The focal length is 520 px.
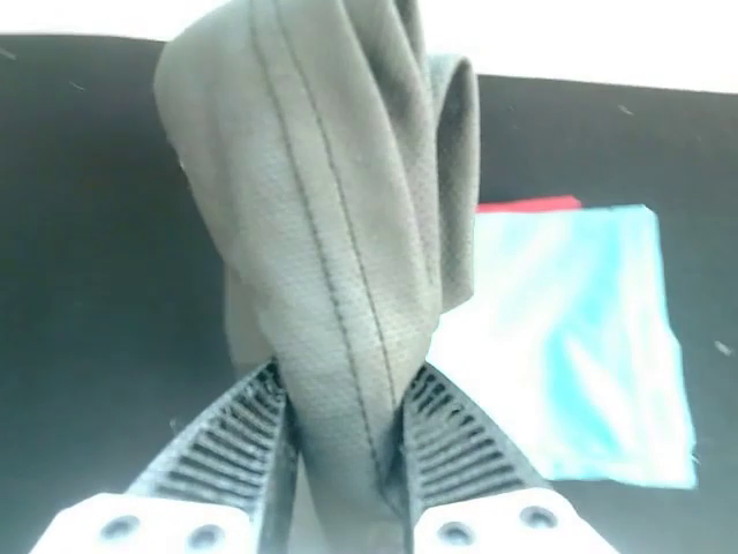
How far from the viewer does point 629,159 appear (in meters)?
0.399

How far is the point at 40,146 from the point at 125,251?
100 millimetres

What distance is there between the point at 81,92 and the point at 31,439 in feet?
0.762

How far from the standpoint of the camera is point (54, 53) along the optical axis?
37.1 cm

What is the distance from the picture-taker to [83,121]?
359mm

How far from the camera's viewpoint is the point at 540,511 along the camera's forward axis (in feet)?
0.308

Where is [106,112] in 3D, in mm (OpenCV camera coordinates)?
(-195, -114, 362)

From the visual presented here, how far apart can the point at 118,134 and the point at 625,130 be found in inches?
14.67

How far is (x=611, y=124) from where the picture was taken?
40.7 cm

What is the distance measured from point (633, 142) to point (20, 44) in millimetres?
459

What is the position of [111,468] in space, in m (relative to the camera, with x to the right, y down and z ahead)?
(-0.155, 0.107, 0.292)

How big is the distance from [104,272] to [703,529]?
399 mm

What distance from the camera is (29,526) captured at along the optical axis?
0.912 ft

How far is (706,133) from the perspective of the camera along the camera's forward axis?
41.3cm

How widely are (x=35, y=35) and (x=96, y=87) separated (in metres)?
0.062

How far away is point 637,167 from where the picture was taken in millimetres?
396

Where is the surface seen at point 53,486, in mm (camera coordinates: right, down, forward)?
(-183, 115, 285)

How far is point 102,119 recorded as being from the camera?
360mm
